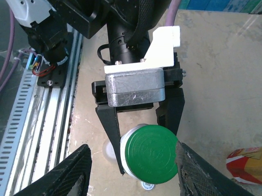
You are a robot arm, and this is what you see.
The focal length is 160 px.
> Could you tell me how far apart the dark green cap seen at (152, 153) and the metal rail seen at (45, 114) really are?
1) 3.9 inches 2) 7.6 inches 3) 14.8 inches
3)
> Could you tell me how far apart pixel (179, 120) and pixel (18, 69) really are?
1) 18.7 inches 2) 8.9 inches
1)
> Could you tell me how far apart pixel (168, 183) and pixel (115, 185) really are?
1) 4.6 inches 2) 2.9 inches
1)
